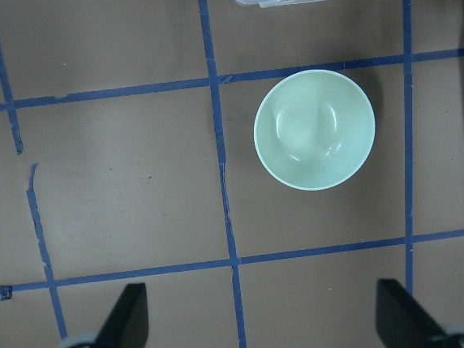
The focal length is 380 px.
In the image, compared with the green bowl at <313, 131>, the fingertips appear lower.
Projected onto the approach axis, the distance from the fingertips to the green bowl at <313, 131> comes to 32cm.
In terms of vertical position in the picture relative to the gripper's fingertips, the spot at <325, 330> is further down.
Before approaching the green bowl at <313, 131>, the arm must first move 9cm right and 5cm up.
